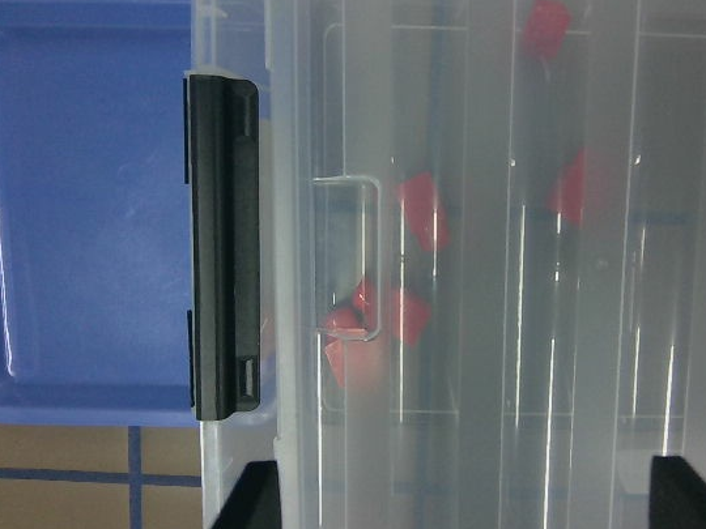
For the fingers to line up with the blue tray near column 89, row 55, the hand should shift 260 mm to the left.
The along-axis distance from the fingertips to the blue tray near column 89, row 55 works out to 316 mm.
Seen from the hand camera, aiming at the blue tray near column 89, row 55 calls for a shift up.
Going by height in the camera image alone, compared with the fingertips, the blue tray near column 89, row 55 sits higher.
